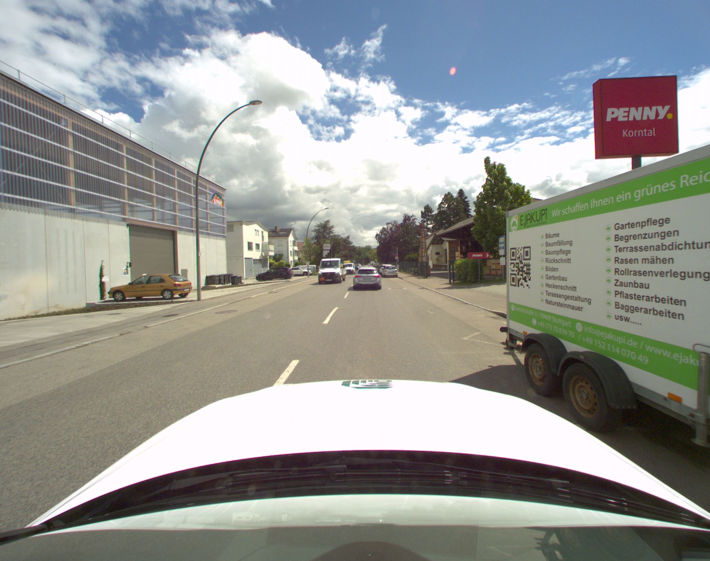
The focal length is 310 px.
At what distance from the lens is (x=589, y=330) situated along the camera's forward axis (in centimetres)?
305

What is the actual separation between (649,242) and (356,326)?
6.13m

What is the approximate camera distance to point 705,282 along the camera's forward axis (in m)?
1.98

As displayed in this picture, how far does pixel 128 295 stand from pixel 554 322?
19.5m

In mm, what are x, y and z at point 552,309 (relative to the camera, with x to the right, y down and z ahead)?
(2349, 336, 3621)

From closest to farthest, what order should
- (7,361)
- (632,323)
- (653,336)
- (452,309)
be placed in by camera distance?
1. (653,336)
2. (632,323)
3. (7,361)
4. (452,309)

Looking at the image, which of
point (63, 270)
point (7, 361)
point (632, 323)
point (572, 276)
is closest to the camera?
point (632, 323)

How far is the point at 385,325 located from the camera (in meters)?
7.93

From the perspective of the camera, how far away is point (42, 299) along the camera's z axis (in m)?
18.2

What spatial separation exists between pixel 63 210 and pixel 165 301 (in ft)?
33.4

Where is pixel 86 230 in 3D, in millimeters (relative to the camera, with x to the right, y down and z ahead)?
(-17955, -3330, 21034)

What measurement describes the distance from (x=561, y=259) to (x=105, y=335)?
10.2 meters

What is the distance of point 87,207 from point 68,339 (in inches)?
698

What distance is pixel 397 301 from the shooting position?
13.2 metres

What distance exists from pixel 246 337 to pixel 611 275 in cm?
642

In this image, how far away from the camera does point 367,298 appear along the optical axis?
1459cm

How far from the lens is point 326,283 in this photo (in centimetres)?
2789

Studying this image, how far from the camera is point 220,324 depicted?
902 cm

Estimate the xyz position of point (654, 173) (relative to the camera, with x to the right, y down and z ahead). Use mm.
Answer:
(2315, -813, 2284)

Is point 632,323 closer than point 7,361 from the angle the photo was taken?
Yes

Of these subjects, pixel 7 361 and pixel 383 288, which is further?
pixel 383 288

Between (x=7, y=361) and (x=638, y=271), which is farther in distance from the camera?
(x=7, y=361)

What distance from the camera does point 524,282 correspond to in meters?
4.19
